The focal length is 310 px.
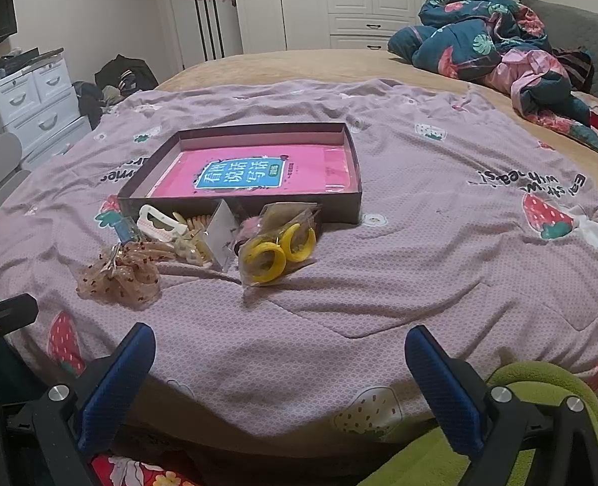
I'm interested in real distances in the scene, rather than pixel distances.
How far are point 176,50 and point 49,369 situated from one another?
3.708 m

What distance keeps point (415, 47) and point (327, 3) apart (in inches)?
59.21

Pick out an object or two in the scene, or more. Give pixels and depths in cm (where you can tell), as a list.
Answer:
- shallow box (357, 174): 37.0 cm
- clear bag (278, 248)
- pink booklet (243, 176): 43.3 cm

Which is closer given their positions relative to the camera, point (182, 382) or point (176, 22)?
point (182, 382)

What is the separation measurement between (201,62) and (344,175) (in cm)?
345.9

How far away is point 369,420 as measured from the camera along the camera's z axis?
8.13 inches

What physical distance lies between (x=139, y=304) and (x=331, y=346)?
0.598 ft

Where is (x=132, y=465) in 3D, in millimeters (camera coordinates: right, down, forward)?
(-180, 249, 238)

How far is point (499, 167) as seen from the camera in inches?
16.57

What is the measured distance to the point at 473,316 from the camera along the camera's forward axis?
0.761ft

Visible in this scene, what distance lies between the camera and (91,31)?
61.98 inches

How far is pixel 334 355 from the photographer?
0.743 feet

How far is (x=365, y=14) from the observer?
83.97 inches

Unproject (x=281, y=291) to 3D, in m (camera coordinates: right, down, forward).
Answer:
(-0.015, 0.043, 0.273)

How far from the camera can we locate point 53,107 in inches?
43.53

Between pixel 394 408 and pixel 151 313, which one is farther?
pixel 151 313

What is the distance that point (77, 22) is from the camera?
138.8 cm

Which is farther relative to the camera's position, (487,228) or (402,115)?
(402,115)
